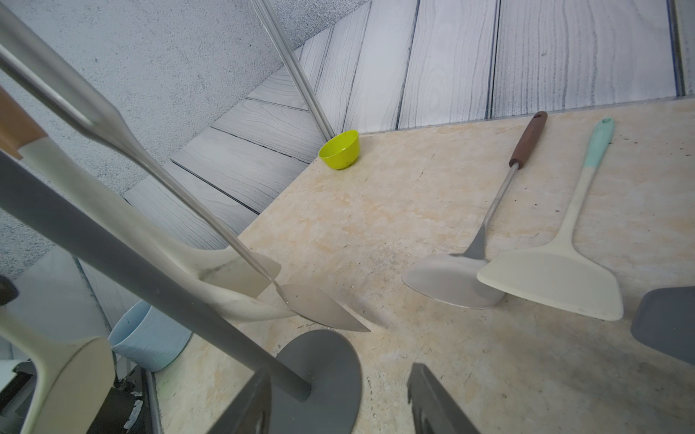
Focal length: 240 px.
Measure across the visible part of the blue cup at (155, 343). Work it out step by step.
Physical size ≈ 12.2 cm
Edges: (119, 320), (176, 356)
Apparent size = √((176 − 119)² + (356 − 320)²) = 67 px
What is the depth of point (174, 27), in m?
0.545
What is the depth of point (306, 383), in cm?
26.9
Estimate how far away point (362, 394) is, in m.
0.247
